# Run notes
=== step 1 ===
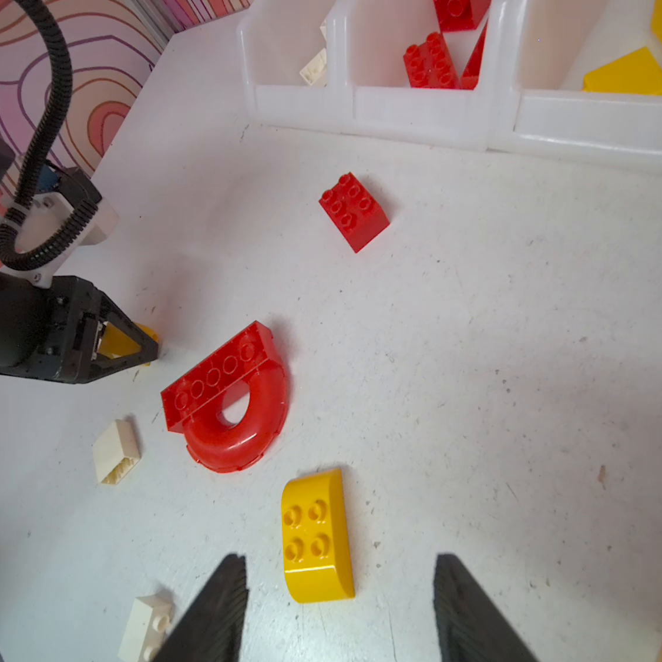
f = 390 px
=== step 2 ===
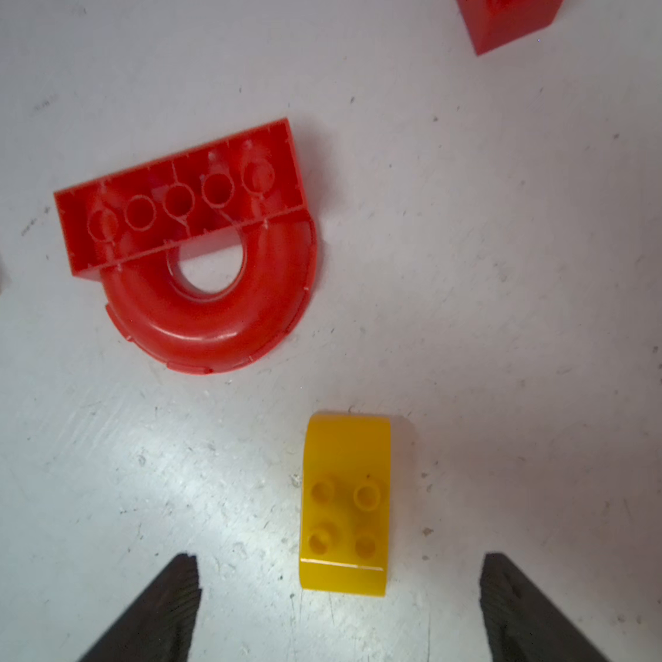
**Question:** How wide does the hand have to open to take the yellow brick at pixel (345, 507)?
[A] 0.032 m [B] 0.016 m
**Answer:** [A] 0.032 m

